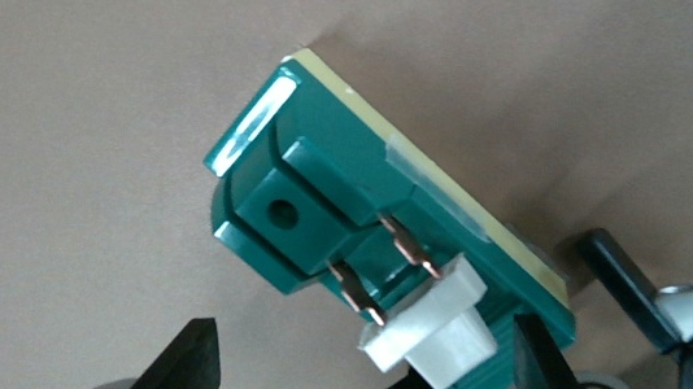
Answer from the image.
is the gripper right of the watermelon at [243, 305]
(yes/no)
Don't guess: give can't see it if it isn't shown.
can't see it
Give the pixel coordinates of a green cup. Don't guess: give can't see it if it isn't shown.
can't see it
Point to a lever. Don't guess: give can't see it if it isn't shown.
[435, 339]
